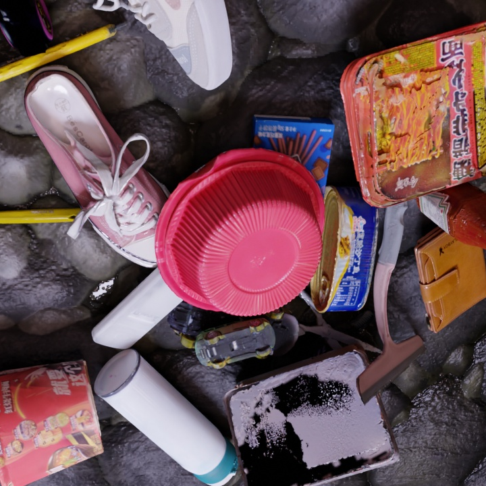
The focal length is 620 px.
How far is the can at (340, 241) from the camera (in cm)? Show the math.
Edges: (356, 187), (336, 311)
True span ≈ 14.3 cm
Span in the image = √((356 − 336)² + (311 − 187)²) = 126 px
Depth = focal length × true span / span in the image = 620 × 14.3 / 126 = 70.4 cm
